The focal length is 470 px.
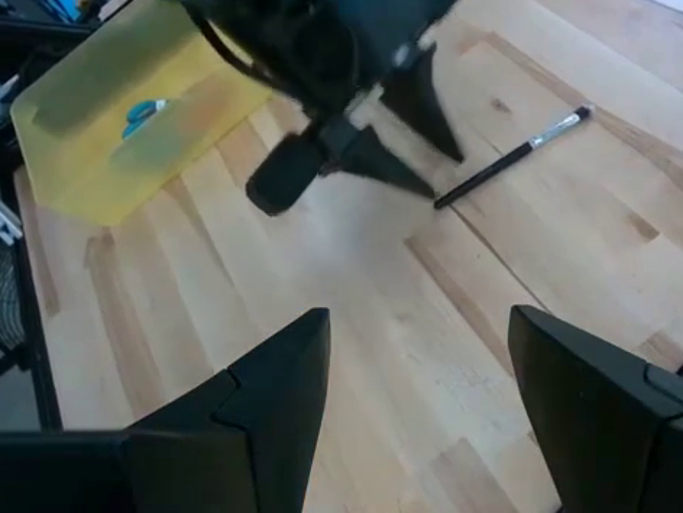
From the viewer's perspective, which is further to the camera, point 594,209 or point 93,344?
point 93,344

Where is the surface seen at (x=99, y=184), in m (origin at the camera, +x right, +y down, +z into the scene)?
(-0.221, -0.066, 0.452)

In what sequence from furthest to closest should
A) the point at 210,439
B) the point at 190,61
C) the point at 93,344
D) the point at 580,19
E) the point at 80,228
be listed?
1. the point at 190,61
2. the point at 80,228
3. the point at 93,344
4. the point at 580,19
5. the point at 210,439

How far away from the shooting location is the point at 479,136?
360 mm

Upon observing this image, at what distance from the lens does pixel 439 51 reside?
1.349ft

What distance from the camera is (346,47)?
25.7 centimetres

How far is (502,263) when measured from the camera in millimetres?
314

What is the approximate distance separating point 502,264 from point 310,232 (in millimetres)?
157

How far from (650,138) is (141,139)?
418 mm

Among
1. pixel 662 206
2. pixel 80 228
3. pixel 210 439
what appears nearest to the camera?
pixel 210 439

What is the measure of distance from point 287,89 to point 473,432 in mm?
234

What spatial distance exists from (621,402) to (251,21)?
25.6cm

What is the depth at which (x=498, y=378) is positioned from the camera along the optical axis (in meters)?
0.287

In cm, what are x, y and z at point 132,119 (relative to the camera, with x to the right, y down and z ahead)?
(-22.5, -14.9, 53.2)

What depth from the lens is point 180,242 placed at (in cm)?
44.5

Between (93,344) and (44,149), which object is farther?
(44,149)

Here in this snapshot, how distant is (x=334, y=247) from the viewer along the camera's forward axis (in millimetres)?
375

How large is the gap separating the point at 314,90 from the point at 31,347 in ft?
1.259

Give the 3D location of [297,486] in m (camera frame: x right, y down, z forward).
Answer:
(-0.007, 0.040, 0.083)

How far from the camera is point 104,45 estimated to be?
1.745ft

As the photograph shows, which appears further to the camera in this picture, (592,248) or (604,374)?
(592,248)

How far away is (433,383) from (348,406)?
0.200 feet

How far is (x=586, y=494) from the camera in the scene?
0.077 metres
